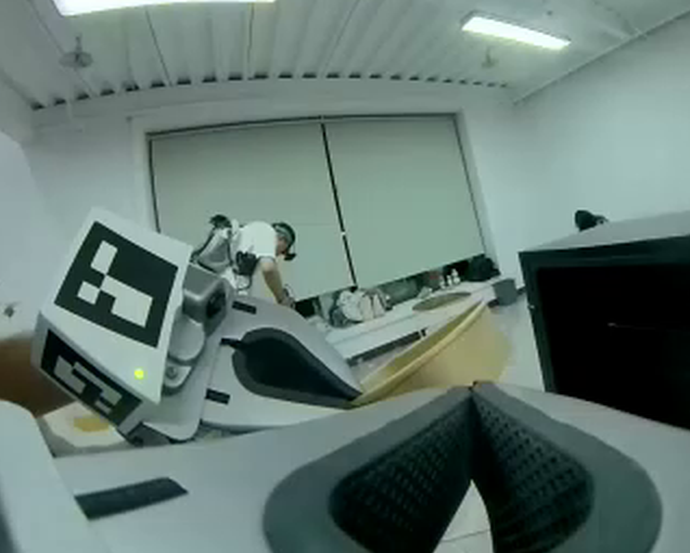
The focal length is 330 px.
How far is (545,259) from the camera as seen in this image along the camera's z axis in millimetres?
513

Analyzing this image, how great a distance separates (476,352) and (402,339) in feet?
11.501

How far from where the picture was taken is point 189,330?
199 millimetres

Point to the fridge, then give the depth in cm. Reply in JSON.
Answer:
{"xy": [645, 326], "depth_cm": 40.8}

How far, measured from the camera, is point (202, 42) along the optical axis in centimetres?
260.2

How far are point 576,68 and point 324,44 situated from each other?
10.129ft

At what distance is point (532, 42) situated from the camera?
2181 millimetres

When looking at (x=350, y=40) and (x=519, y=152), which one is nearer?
(x=350, y=40)

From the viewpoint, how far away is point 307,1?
219.5cm

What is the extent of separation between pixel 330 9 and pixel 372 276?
276.2 centimetres

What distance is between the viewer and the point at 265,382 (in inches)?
9.84

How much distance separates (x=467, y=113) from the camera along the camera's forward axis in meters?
3.868

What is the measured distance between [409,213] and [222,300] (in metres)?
3.895

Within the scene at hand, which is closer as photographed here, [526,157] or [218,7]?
[218,7]

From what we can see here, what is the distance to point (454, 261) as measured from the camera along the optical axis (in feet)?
13.350

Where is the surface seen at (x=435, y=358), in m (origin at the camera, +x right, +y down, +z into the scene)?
(0.052, 0.052, 0.198)

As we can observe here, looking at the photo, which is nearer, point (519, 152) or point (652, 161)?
point (652, 161)

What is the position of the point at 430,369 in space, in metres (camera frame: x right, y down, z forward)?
(0.049, 0.058, 0.197)
